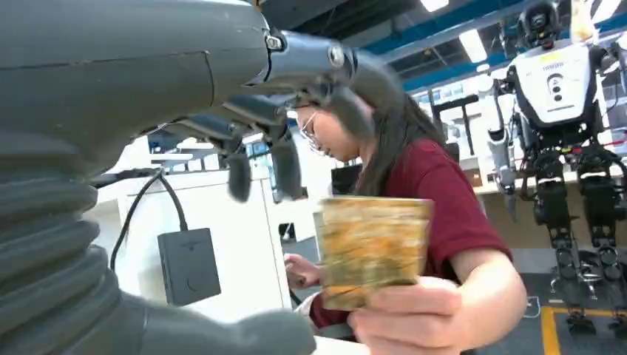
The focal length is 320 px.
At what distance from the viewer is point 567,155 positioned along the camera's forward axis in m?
1.474

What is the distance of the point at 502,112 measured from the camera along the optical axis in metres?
1.560

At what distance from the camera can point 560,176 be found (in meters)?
1.482

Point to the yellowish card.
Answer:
(373, 244)

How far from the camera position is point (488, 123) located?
1.574m
